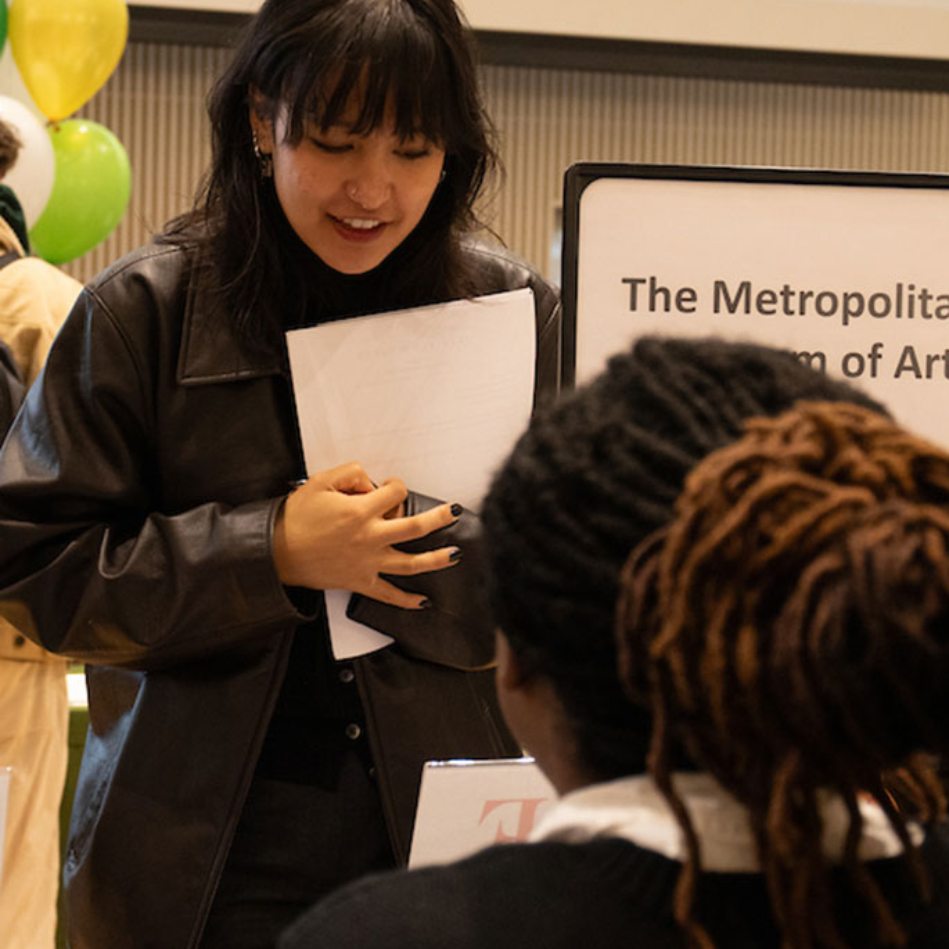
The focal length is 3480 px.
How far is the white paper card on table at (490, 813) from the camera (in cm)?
250.5
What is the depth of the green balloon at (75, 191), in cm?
489.2
